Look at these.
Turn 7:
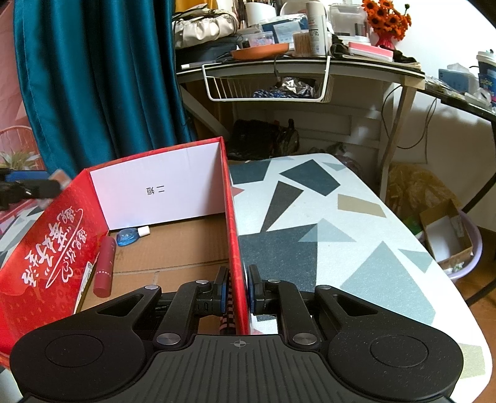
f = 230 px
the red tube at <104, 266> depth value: 27.8 cm
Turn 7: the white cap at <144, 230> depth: 34.3 cm
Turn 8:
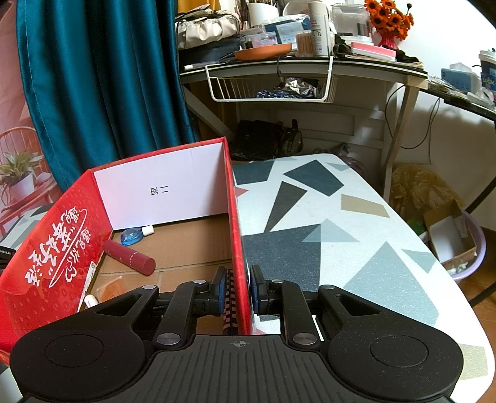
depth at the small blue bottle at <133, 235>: 34.3 cm
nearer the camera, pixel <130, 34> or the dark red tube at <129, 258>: the dark red tube at <129, 258>
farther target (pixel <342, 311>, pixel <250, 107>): pixel <250, 107>
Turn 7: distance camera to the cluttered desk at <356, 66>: 37.9 cm
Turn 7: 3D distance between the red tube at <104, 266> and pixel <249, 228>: 22.1 cm
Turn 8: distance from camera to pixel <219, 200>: 35.2 cm
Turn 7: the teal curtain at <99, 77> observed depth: 42.3 cm
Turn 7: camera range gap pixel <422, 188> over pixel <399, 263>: 49.3 cm
